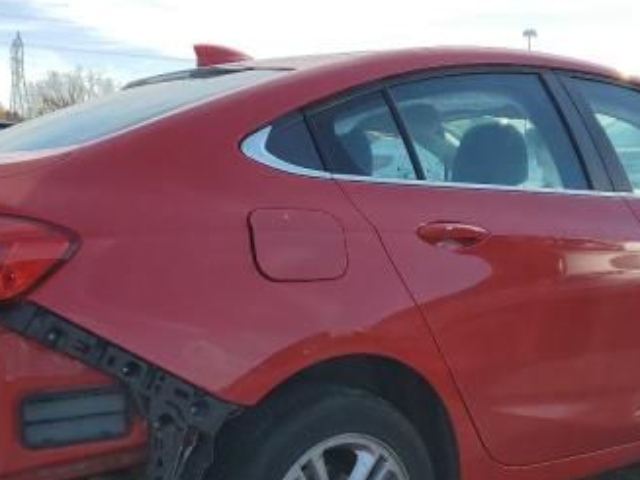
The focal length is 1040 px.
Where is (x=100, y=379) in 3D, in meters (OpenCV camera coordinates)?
(-0.53, 0.34, 2.51)

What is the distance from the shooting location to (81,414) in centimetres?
251

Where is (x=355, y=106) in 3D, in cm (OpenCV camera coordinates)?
(11, -39, 313)

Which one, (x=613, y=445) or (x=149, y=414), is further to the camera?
(x=613, y=445)

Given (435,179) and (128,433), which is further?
(435,179)

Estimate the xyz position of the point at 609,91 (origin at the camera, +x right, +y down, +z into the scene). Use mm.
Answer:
(1085, -555, 3906)

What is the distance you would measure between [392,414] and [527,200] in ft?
2.86

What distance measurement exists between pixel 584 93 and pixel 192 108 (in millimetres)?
1581

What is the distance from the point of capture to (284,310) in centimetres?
270

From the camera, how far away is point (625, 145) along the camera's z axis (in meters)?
3.80

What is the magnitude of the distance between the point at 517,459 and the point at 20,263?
1.72m

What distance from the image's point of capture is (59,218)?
2498 mm

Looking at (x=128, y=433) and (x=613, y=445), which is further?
(x=613, y=445)

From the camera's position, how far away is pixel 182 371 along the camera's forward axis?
8.37 ft

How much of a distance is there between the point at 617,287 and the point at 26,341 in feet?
6.57

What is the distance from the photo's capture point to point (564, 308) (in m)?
3.33

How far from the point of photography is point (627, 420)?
3.62m

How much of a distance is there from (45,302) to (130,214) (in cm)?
31

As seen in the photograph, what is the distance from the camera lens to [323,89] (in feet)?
10.1

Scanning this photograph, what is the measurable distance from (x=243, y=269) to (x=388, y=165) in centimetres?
66

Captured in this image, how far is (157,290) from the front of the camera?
2.55 metres
